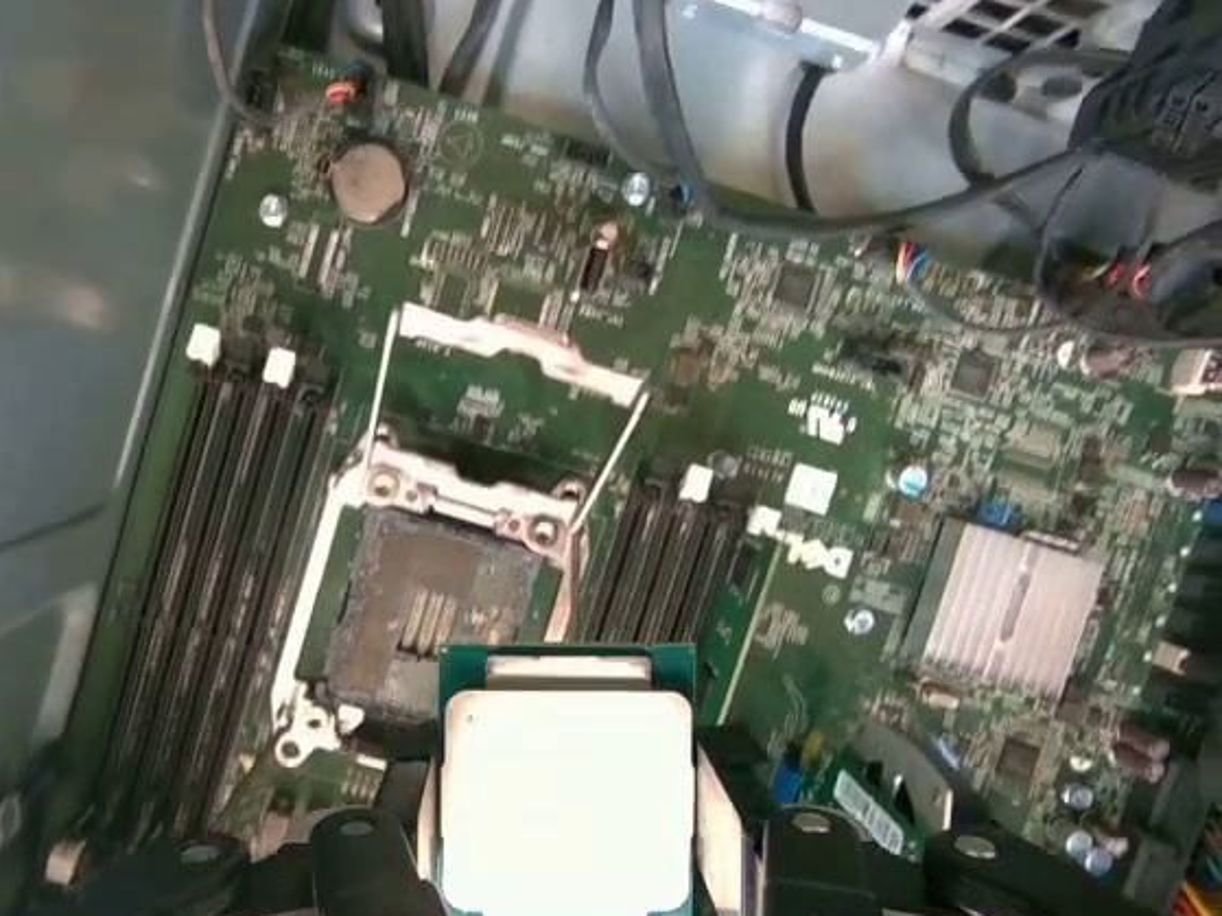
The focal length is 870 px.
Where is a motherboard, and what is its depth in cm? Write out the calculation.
Location: (486, 401)
Opposite edges: (150, 434), (1144, 693)
Size in the image = √((1144 − 150)² + (693 − 434)²) = 1027 px
Physical size ≈ 30.8 cm
Distance from the camera = focal length × physical size ÷ size in the image = 870 × 30.8 ÷ 1027 = 26.1 cm
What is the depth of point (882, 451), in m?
0.255
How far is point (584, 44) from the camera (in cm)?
25.7
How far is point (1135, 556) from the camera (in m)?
0.260
